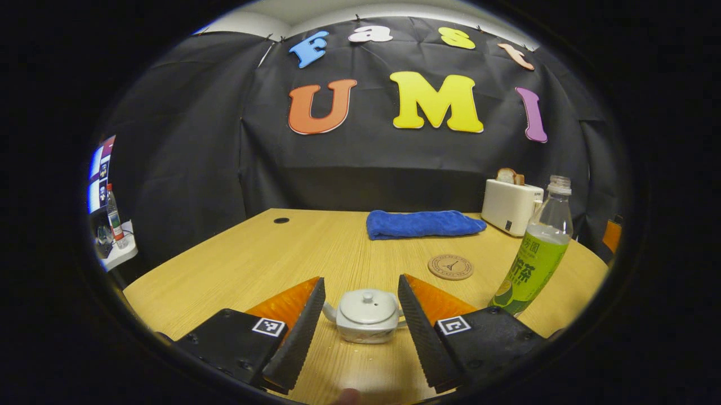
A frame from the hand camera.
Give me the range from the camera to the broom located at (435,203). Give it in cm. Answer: not found
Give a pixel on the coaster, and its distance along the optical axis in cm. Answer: (450,266), 27.7cm
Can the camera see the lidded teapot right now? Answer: yep
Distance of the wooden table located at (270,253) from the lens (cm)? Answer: around 34.0cm
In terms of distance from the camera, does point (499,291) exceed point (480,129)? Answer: nope
